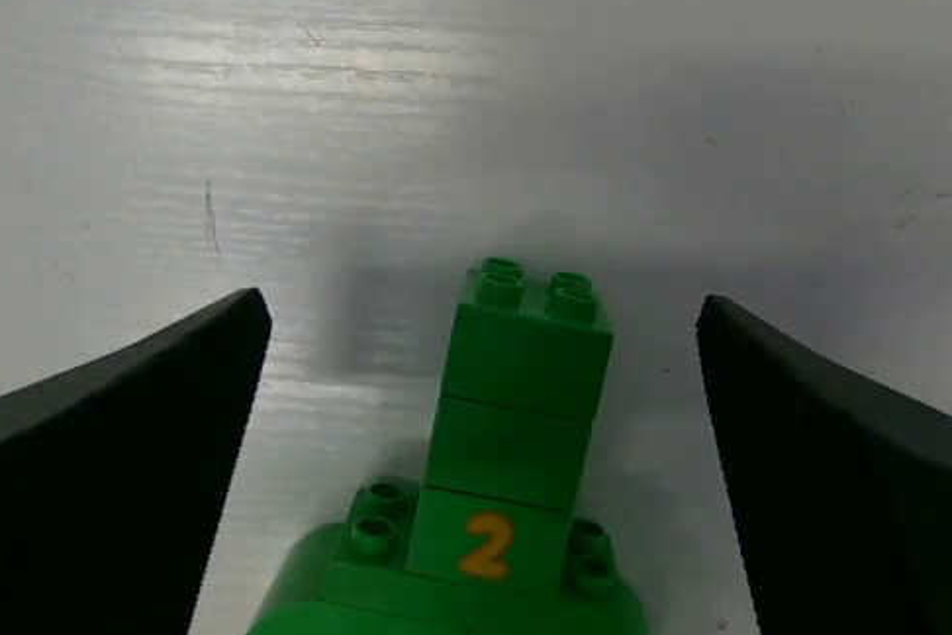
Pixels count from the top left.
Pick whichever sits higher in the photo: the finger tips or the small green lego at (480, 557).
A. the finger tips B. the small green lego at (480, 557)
A
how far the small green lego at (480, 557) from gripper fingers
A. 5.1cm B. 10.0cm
A
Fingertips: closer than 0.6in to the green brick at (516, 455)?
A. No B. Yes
A
